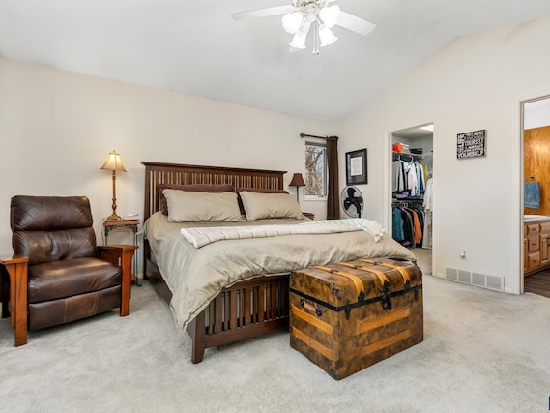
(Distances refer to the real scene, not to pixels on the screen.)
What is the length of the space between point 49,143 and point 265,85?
2.52 meters

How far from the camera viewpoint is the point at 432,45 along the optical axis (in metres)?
3.54

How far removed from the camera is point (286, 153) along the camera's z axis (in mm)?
4817

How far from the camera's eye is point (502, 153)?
3.11m

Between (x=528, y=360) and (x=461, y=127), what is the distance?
8.54 feet

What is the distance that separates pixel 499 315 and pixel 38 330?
141 inches

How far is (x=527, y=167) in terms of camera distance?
4512mm

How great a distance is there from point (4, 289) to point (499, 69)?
494 cm

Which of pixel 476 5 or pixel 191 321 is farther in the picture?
pixel 476 5

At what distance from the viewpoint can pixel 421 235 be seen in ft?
19.1

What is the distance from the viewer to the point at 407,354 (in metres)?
1.84

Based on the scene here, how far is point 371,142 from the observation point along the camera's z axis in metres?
4.57

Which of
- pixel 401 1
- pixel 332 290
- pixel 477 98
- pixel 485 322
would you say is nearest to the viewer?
pixel 332 290

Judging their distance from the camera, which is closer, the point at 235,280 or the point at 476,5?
the point at 235,280

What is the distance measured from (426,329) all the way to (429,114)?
8.99 feet

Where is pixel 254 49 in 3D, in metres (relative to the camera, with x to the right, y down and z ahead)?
(-0.22, -1.71, 3.33)

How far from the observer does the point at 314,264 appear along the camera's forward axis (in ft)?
6.89

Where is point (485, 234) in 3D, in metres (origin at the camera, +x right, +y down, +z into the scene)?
(2.34, 0.31, 3.26)

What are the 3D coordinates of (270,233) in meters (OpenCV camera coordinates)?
(-0.03, 0.19, 2.13)

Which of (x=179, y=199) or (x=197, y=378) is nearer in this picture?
(x=197, y=378)

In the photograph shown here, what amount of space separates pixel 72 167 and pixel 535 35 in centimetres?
493

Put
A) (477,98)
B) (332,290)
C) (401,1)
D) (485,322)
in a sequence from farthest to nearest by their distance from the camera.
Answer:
(477,98)
(401,1)
(485,322)
(332,290)

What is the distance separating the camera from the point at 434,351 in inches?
73.4
